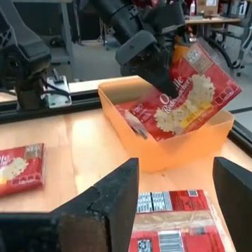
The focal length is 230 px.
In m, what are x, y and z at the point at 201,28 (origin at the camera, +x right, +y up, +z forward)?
(1.109, 1.422, 3.160)

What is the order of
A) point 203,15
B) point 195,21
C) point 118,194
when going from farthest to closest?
point 203,15, point 195,21, point 118,194

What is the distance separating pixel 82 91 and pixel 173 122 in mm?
314

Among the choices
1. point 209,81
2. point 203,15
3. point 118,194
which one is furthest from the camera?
point 203,15

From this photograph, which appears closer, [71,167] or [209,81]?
[209,81]

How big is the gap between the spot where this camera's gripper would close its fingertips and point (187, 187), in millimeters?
249

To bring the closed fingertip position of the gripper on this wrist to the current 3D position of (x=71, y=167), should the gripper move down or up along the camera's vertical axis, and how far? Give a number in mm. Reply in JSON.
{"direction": "down", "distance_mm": 50}

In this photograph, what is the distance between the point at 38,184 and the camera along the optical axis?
1.127 feet

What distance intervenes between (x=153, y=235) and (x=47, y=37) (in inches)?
119.81

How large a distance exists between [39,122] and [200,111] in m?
0.345

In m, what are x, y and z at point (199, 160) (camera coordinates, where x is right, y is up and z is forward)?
(0.131, -0.061, 0.384)

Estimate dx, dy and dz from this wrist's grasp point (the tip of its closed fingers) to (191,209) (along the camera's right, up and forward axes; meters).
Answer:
(0.063, -0.092, 0.182)

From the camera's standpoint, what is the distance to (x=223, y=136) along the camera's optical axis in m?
0.380

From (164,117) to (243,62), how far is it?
133.52 inches

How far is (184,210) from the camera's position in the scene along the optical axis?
0.288 meters

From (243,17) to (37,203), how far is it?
3.801 metres

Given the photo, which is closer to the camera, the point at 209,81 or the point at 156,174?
the point at 209,81

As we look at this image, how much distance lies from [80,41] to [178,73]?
4020mm

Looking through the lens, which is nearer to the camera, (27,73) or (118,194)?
(118,194)

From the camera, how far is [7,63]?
1.498 feet

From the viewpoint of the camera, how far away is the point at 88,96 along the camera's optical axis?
1.899 ft

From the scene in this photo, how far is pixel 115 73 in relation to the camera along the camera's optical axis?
117.37 inches

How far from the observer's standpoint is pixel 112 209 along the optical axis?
0.205 ft

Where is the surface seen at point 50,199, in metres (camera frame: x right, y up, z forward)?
(-0.105, -0.103, 0.332)

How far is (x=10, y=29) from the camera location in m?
0.442

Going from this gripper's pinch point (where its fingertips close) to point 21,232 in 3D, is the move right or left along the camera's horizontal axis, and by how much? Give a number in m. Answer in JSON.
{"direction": "left", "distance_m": 0.040}

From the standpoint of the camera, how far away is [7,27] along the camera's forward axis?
0.443 m
